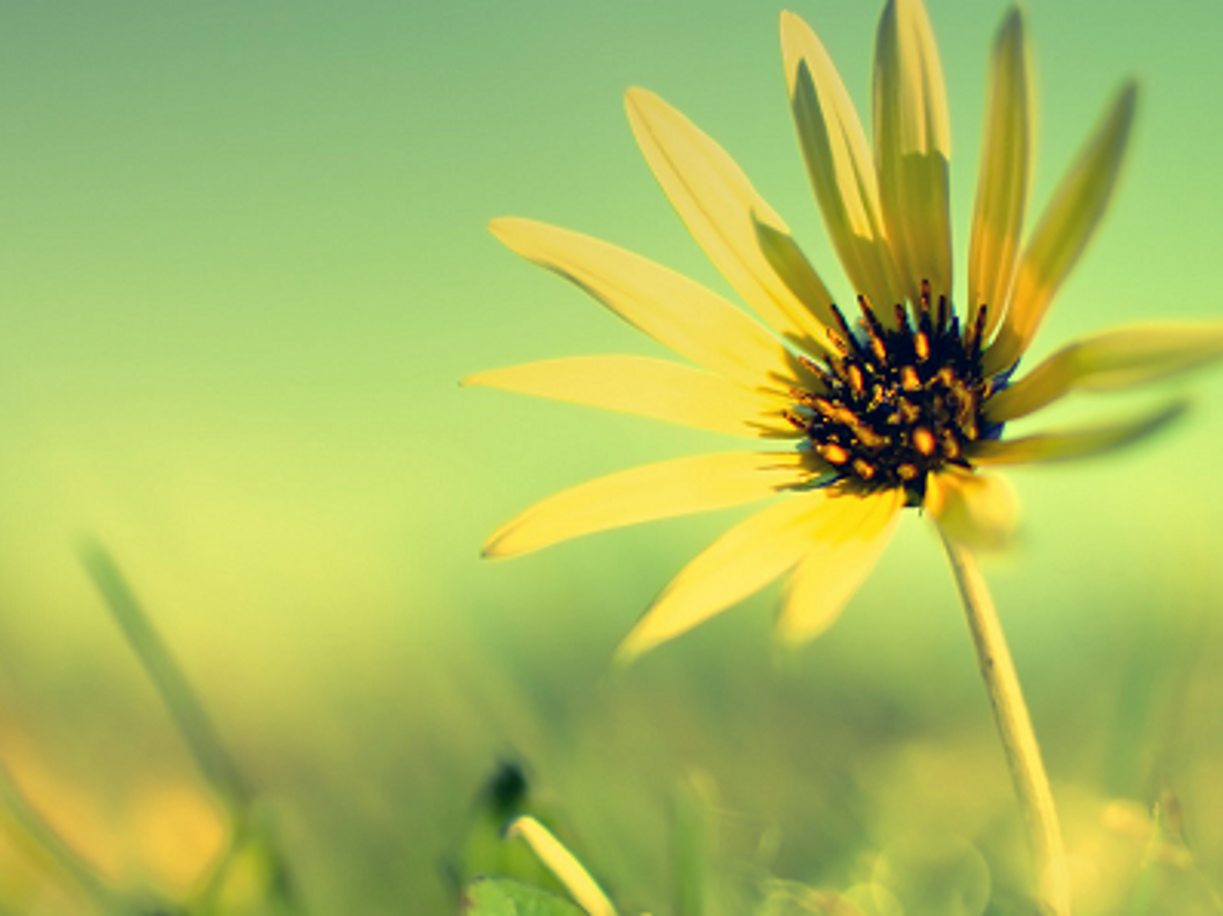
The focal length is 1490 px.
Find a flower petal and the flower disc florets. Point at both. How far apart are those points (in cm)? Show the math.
Flower petal: pixel (1000, 179), depth: about 8.9 cm
Flower disc florets: pixel (895, 401), depth: about 10.0 cm
Gap in the image plane: about 1.4 cm
Depth gap = 10.0 - 8.9 = 1.1 cm
Distance = sqrt(gap in the image plane^2 + depth gap^2) = sqrt(1.4^2 + 1.1^2) = 1.8 cm
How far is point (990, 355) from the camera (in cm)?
9.9
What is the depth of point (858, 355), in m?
0.105
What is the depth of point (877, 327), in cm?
10.5
